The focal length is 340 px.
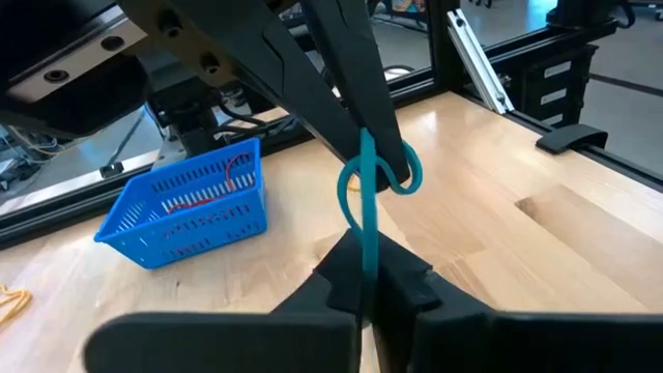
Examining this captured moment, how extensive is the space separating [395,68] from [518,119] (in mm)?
308

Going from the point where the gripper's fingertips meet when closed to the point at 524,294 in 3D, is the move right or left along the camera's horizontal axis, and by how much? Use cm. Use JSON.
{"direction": "right", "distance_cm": 11.1}

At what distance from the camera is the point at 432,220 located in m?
0.285

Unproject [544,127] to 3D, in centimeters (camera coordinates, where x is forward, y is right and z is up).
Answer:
(35.5, 22.4, 6.6)

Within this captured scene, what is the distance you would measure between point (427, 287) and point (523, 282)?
18.9 cm

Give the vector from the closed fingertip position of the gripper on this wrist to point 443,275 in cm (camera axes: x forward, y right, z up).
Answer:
(12.9, 6.8, -4.2)

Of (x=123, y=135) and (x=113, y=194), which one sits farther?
(x=123, y=135)

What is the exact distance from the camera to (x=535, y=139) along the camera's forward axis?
0.341 meters

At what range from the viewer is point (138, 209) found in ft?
1.169

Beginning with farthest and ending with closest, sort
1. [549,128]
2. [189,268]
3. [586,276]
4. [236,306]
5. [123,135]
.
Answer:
[123,135], [549,128], [189,268], [236,306], [586,276]

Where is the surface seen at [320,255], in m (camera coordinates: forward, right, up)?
(0.286, -0.012, -0.056)

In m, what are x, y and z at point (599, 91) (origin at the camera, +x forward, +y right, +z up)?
(1.900, 1.518, 0.563)

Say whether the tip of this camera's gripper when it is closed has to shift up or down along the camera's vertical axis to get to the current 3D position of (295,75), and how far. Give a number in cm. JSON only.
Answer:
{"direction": "up", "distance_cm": 4.8}

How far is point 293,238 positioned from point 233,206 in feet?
0.202

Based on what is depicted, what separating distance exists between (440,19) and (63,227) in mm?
570

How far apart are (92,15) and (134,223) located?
286 mm

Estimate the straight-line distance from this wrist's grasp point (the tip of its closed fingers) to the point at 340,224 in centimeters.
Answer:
20.3

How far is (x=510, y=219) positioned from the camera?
264mm

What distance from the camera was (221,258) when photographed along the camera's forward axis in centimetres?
31.6

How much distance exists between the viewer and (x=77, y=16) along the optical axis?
10.0cm

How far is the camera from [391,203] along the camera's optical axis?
1.037 feet

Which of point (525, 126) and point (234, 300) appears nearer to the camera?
point (234, 300)

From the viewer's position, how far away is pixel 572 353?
0.036 meters

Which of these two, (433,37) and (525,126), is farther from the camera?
(433,37)

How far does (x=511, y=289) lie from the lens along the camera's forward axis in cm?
21.6

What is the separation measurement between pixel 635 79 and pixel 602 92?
22.6cm

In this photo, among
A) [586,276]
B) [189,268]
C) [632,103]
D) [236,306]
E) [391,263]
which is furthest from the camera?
[632,103]
